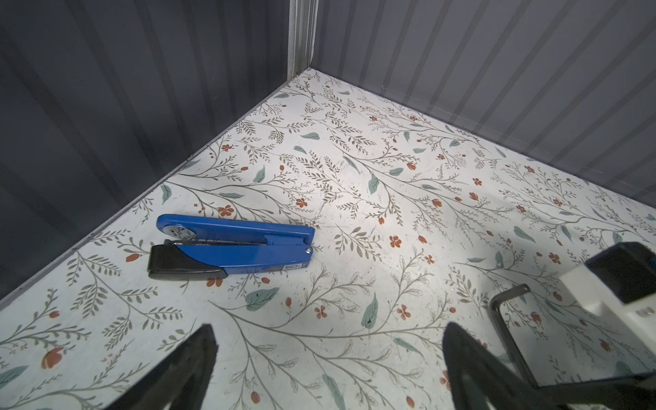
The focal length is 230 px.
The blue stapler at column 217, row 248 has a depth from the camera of 217 millimeters.
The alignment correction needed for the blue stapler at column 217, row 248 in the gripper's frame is 102 millimeters left and 44 millimeters down.
